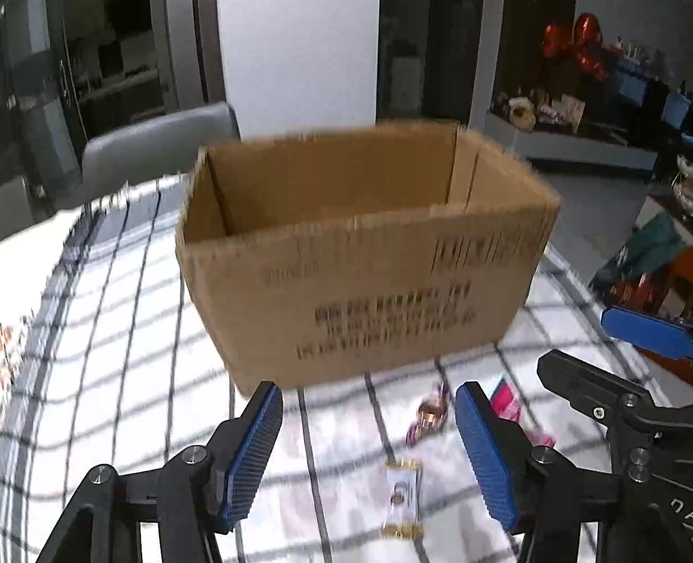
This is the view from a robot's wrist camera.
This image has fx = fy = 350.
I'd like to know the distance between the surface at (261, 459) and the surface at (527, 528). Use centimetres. 7.9
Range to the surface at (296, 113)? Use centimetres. 126.1
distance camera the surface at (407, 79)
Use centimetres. 299.4
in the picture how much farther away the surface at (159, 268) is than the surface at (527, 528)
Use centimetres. 33.1
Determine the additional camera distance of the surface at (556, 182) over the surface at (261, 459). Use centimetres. 207.0
